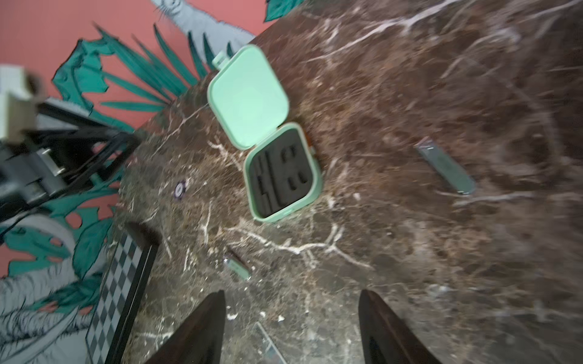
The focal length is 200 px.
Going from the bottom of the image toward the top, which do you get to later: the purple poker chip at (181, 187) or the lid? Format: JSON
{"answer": "the lid"}
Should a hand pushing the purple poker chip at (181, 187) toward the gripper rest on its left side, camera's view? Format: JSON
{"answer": "yes"}
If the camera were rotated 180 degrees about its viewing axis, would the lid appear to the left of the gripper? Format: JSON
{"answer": "no"}
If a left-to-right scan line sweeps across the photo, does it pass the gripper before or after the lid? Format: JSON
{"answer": "after"}
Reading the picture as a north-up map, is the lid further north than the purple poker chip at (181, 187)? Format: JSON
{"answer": "yes"}
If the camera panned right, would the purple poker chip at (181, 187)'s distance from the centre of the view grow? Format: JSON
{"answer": "yes"}
